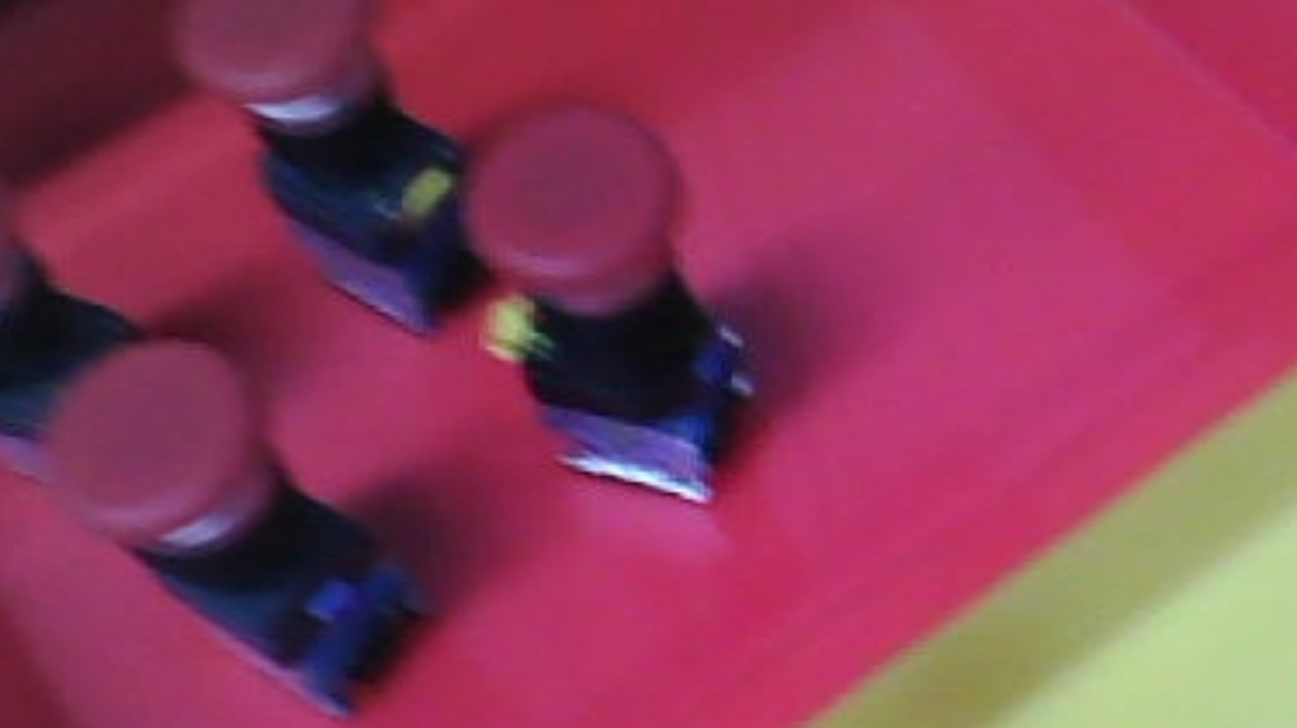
- object width the red button at (573, 192): 3.9 centimeters
- the red tray at (1049, 147) distance from the red button at (573, 192): 13.5 centimeters
